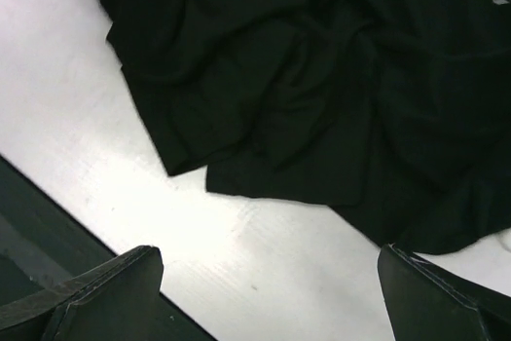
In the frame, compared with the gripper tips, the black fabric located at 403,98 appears higher.
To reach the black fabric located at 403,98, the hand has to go right.
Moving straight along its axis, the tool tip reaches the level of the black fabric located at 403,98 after 6.2 inches.
